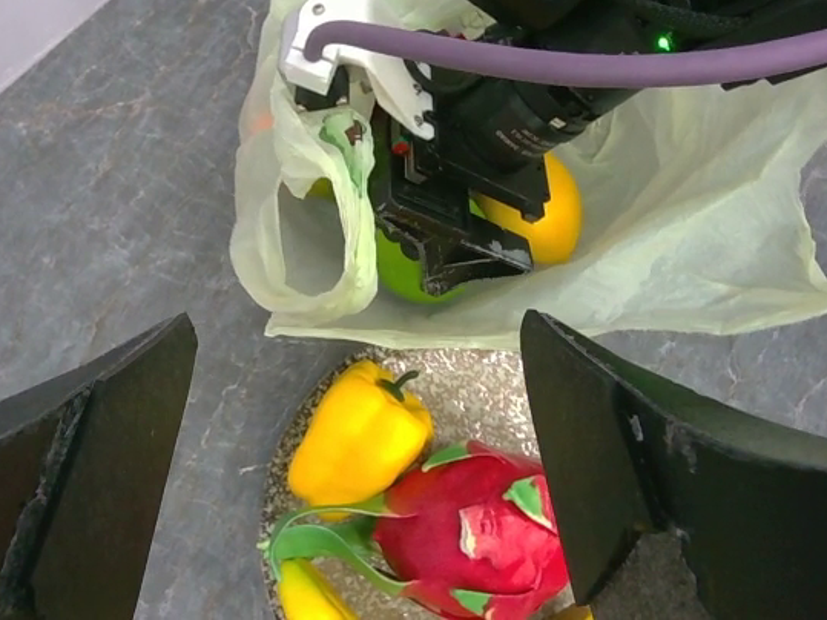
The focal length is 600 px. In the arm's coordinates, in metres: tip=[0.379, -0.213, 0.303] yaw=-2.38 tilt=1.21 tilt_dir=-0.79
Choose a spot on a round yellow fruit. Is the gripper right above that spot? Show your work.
Round yellow fruit: at (554, 235)
Spot straight below the gripper: (387, 404)
Offset right in the picture ≈ 0.113 m
Offset up in the picture ≈ 0.110 m
Picture right, in the arm's axes = (cos(yaw), sin(yaw)) = (cos(-2.38), sin(-2.38)) = (-0.724, -0.690)
Picture up, in the arm's axes = (-sin(yaw), cos(yaw)) = (0.690, -0.724)
Move = offset right * picture right + offset up * picture up = 0.113 * (-0.724, -0.690) + 0.110 * (0.690, -0.724) = (-0.006, -0.158) m
Target = tip + move = (0.379, -0.213) + (-0.006, -0.158) = (0.373, -0.371) m
Distance to move = sqrt((-0.006)^2 + (-0.158)^2) = 0.158 m
Lined up (within 0.02 m)? 0.158 >= 0.02, so no
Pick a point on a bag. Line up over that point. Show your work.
Bag: at (697, 243)
Spot straight below the gripper: (387, 404)
Offset right in the picture ≈ 0.170 m
Offset up in the picture ≈ 0.077 m
Picture right, in the arm's axes = (cos(yaw), sin(yaw)) = (cos(-2.38), sin(-2.38)) = (-0.724, -0.690)
Picture up, in the arm's axes = (-sin(yaw), cos(yaw)) = (0.690, -0.724)
Move = offset right * picture right + offset up * picture up = 0.170 * (-0.724, -0.690) + 0.077 * (0.690, -0.724) = (-0.070, -0.173) m
Target = tip + move = (0.379, -0.213) + (-0.070, -0.173) = (0.309, -0.386) m
Distance to move = sqrt((-0.070)^2 + (-0.173)^2) = 0.187 m
Lined up already (within 0.02 m)? 0.187 >= 0.02, so no
